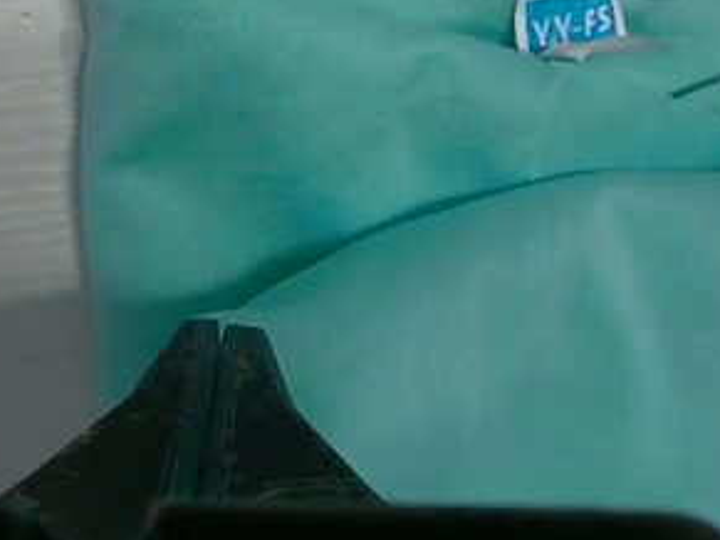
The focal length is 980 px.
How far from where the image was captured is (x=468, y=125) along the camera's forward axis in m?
0.201

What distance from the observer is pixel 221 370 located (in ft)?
0.397

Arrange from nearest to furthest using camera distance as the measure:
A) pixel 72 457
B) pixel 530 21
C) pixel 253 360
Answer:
pixel 72 457
pixel 253 360
pixel 530 21

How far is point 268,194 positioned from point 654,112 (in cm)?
9.3

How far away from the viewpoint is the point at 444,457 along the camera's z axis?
18.9cm

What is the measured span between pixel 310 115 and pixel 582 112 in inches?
2.55

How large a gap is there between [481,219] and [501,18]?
4.7 centimetres

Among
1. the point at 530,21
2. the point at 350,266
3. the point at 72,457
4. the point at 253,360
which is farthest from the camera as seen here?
the point at 530,21

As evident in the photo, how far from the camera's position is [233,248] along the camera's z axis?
0.192 metres

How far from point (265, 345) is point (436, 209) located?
82 mm

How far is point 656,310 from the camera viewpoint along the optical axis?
0.688 feet

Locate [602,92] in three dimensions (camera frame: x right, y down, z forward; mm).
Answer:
(52, -39, 217)

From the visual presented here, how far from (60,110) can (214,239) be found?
3.8cm

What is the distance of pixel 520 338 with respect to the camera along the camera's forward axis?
19.6 centimetres

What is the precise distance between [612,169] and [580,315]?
1.35 inches

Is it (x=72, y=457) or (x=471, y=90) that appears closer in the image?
(x=72, y=457)

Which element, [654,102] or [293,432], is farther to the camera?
[654,102]

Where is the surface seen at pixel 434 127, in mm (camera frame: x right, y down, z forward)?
(15, -29, 198)

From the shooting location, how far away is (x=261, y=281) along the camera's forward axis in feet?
0.641

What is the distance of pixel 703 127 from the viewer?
232 millimetres

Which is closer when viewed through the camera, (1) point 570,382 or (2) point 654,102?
(1) point 570,382

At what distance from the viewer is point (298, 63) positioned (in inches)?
7.10

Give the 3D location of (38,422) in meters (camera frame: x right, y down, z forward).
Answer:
(-0.065, 0.031, 0.193)
